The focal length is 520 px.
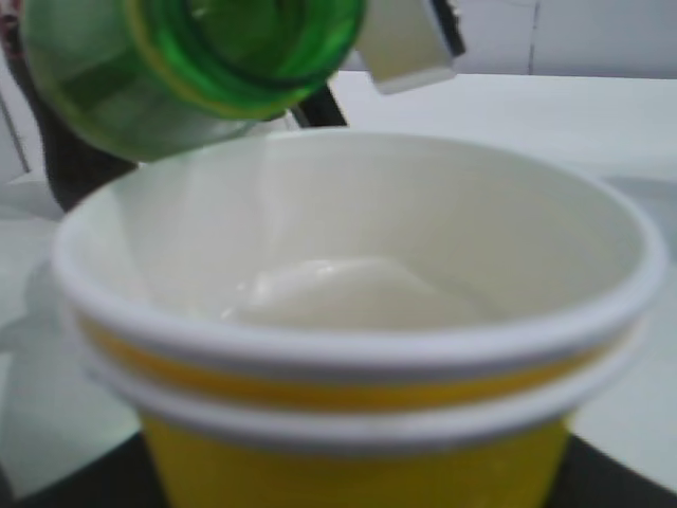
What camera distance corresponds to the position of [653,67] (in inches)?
23.70

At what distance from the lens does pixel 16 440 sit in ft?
0.67

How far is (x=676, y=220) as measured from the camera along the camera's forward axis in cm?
32.4

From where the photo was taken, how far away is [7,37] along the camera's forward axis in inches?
12.49

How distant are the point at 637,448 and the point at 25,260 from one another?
33.2 cm

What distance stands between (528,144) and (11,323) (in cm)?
39.5

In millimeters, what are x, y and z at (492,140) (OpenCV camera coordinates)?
(136, -85, 463)

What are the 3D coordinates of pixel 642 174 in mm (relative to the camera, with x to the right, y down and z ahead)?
(222, -46, 383)

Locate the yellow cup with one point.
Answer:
(360, 422)

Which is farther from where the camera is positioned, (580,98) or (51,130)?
(580,98)

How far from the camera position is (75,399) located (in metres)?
0.22

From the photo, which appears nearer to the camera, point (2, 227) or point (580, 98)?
point (2, 227)

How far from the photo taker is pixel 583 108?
518 mm

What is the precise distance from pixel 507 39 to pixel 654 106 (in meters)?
0.20

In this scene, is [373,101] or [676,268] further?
[373,101]

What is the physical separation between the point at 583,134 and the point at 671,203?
0.13m

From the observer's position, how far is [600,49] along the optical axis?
2.009 ft

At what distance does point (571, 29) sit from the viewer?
61.3 cm
